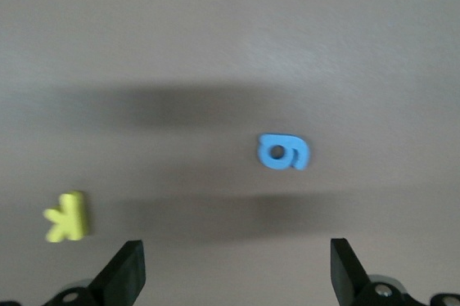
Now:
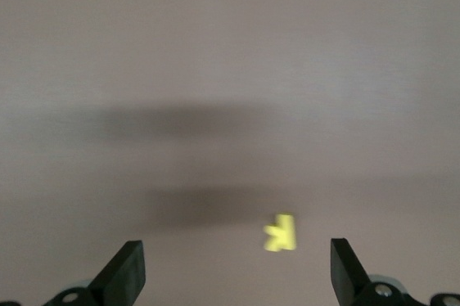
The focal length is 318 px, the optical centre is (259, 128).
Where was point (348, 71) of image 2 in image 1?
[122, 4]
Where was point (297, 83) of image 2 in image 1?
[54, 21]
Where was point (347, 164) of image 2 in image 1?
[130, 131]
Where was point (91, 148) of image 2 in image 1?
out of view
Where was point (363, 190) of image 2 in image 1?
[154, 164]
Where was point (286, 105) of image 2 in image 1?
[40, 51]
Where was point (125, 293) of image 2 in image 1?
on the gripper
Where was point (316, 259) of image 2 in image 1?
[99, 253]
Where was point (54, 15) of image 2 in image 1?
out of view
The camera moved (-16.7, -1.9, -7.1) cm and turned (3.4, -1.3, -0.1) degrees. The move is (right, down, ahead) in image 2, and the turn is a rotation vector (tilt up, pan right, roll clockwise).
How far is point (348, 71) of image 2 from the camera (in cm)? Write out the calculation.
In image 1: (122, 4)
Lens distortion: small
Without the rotation = (122, 4) rotated by (-3.4, 1.3, 0.1) degrees = (133, 26)
Disparity in x = 133 − 348 = -215 px
Pixels from centre = 133 − 259 = -126 px
Depth = (focal length × move right − pixels from centre × move ahead) ÷ disparity = (318 × (-16.7) − (-126) × (-7.1)) ÷ (-215) = (-5310.6 − 894.6) ÷ (-215) = -6205.2 ÷ (-215) = 28.9 cm
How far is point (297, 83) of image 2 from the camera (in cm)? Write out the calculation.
In image 1: (54, 21)
Lens distortion: small
Without the rotation = (54, 21) rotated by (-3.4, 1.3, 0.1) degrees = (68, 43)
Disparity in x = 68 − 297 = -229 px
Pixels from centre = 68 − 259 = -191 px
Depth = (focal length × move right − pixels from centre × move ahead) ÷ disparity = (318 × (-16.7) − (-191) × (-7.1)) ÷ (-229) = (-5310.6 − 1356.1) ÷ (-229) = -6666.7 ÷ (-229) = 29.1 cm
